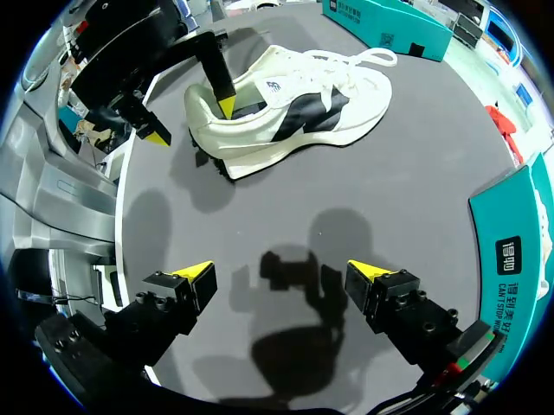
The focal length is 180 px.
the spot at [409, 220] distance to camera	0.19 metres
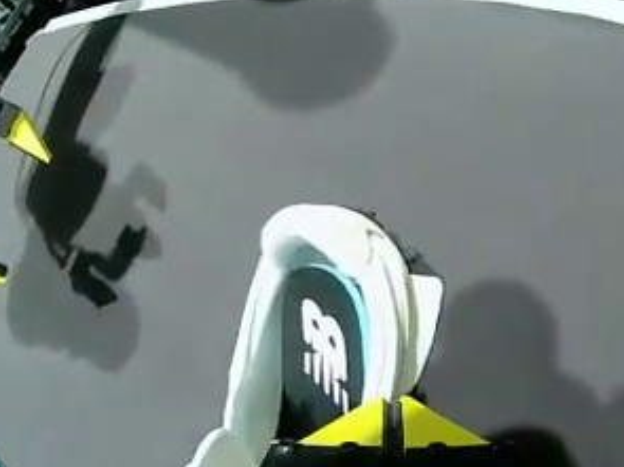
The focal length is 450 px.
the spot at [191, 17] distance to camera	0.49 metres
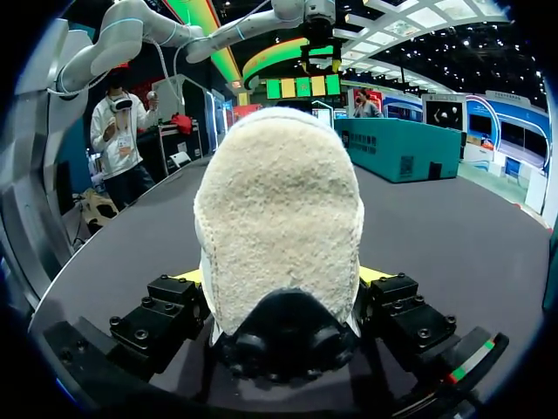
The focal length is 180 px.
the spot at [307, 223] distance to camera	0.06 metres
